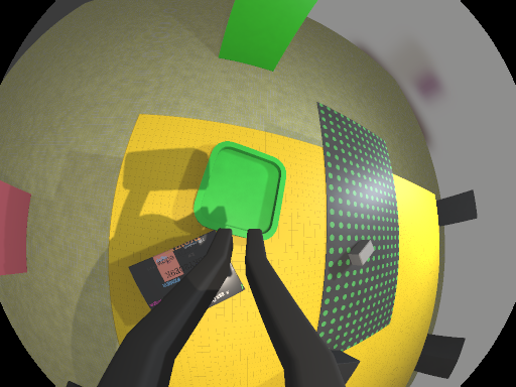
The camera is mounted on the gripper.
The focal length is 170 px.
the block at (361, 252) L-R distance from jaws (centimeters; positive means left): -17.3
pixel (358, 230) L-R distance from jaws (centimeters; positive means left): -18.9
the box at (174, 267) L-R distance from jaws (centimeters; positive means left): 7.2
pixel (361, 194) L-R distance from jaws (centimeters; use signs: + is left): -20.9
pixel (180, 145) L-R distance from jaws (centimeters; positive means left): 8.8
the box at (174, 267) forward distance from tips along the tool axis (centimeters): 2.5
